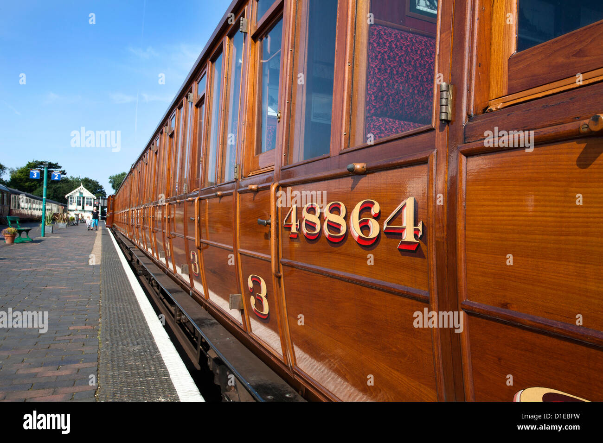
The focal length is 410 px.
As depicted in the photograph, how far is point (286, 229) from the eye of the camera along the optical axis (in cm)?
234

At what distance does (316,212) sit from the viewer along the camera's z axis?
2.02 m

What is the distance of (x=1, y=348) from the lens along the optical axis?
416 cm

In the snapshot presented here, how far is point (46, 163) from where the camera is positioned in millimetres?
20438

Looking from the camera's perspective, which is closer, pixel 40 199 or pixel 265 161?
pixel 265 161

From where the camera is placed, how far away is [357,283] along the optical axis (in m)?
1.71

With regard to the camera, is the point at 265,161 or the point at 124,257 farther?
the point at 124,257

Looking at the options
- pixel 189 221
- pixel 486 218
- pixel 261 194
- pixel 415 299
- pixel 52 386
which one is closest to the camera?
pixel 486 218

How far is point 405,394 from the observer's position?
4.91 ft

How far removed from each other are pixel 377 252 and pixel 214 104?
3151mm

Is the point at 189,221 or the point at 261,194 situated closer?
the point at 261,194

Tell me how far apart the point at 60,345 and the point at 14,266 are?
734 cm

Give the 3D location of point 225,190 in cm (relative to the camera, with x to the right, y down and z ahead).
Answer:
(-64, -26, 350)

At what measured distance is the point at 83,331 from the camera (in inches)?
189

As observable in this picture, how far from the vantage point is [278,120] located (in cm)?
259

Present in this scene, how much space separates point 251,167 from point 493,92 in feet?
6.80

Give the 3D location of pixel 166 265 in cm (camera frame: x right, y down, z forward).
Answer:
(-214, 69, 655)

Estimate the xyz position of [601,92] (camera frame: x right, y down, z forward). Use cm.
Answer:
(66, -29, 92)

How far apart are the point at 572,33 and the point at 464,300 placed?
765 millimetres

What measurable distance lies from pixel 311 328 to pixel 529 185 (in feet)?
4.48

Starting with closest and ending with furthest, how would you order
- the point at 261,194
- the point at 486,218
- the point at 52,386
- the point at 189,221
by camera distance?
the point at 486,218, the point at 261,194, the point at 52,386, the point at 189,221

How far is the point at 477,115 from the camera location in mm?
1229

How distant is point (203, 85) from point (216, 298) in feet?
8.19
